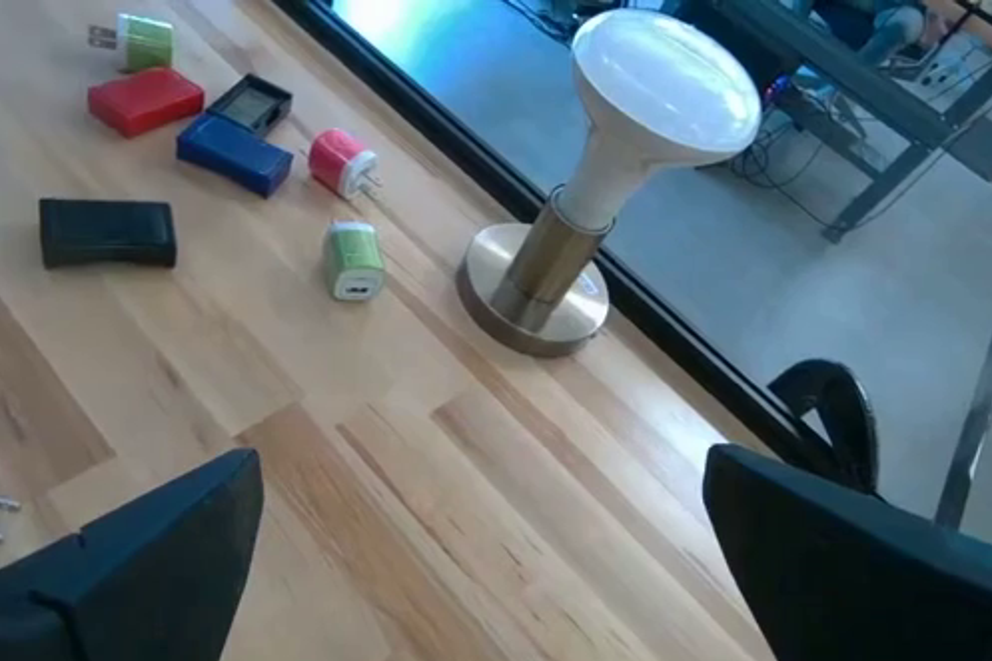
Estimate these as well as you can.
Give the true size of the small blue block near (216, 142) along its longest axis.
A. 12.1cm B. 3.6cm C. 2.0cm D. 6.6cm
D. 6.6cm
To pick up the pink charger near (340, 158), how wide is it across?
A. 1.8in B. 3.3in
A. 1.8in
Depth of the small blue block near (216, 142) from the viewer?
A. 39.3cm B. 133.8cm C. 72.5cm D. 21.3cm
A. 39.3cm
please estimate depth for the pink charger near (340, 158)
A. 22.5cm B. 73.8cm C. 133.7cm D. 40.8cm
D. 40.8cm
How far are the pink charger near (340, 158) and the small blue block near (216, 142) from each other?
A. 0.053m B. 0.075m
B. 0.075m
